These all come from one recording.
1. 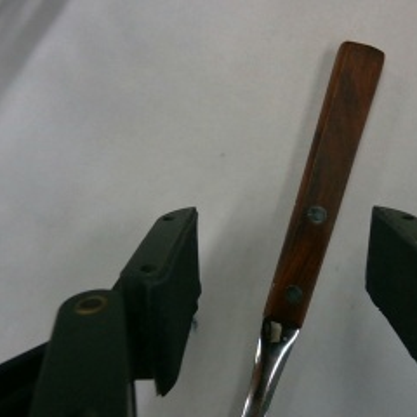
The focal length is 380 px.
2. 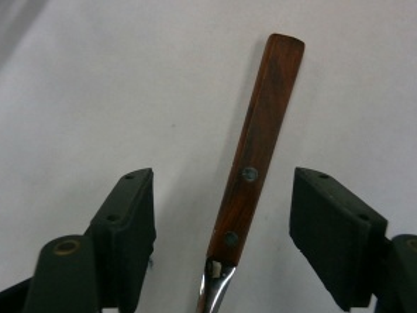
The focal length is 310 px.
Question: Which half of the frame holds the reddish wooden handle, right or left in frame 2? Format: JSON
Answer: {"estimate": "right"}

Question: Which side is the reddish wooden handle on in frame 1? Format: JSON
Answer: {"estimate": "right"}

